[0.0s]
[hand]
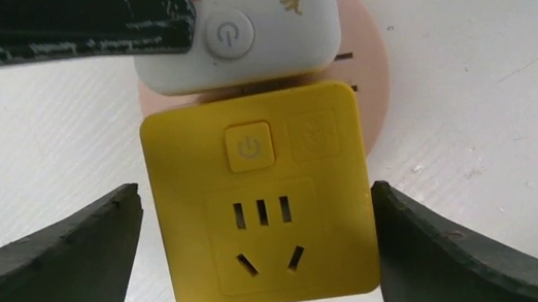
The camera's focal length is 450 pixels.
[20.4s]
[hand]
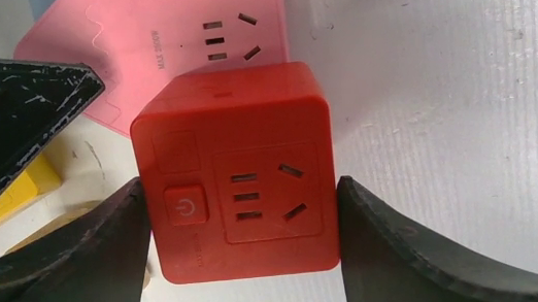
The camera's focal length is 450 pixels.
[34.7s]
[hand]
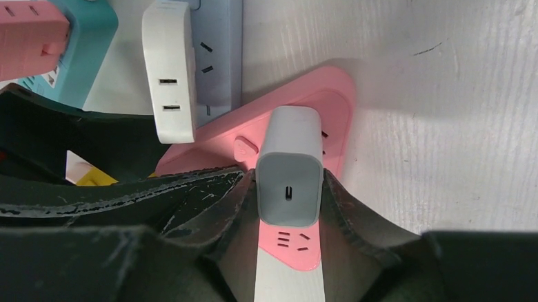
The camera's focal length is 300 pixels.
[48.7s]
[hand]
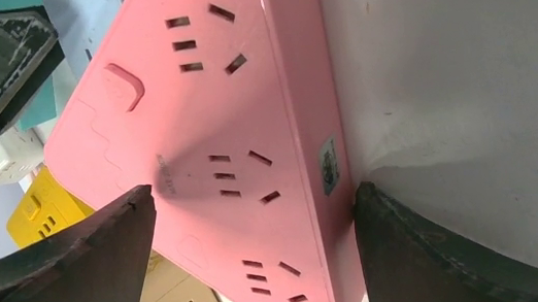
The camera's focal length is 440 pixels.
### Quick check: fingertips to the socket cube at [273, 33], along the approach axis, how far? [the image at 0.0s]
1.2 centimeters

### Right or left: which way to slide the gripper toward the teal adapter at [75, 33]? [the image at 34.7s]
left

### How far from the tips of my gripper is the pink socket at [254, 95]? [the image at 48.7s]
4.4 centimeters

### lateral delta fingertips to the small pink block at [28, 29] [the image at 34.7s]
left: 16.8 centimeters

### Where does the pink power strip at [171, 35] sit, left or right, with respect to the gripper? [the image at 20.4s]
left

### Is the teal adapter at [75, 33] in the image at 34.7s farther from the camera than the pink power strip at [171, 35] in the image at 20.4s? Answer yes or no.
yes

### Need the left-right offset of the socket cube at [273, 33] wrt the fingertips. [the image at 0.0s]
right: 0.7 centimeters

